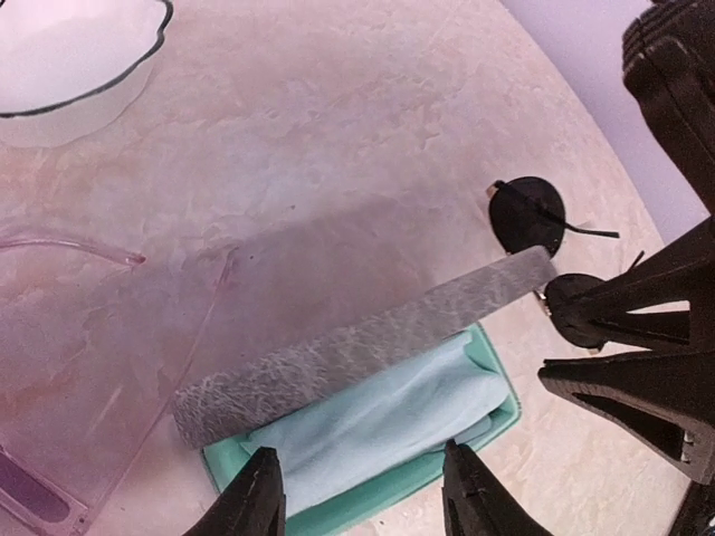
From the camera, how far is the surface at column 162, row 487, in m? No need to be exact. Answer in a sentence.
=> From the viewpoint of this photo, the surface at column 162, row 487 is 0.14 meters away.
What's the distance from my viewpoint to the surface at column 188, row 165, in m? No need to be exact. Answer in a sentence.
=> Seen from the camera, the surface at column 188, row 165 lies at a depth of 0.20 meters.
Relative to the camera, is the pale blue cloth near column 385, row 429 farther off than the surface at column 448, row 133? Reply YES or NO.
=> NO
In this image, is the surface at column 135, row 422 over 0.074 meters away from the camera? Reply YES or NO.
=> YES
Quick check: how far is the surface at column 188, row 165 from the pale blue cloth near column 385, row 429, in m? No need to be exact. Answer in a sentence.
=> A straight line from the surface at column 188, row 165 to the pale blue cloth near column 385, row 429 would be 0.17 meters long.
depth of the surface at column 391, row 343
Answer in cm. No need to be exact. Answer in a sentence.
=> The range from the camera to the surface at column 391, row 343 is 12 centimeters.
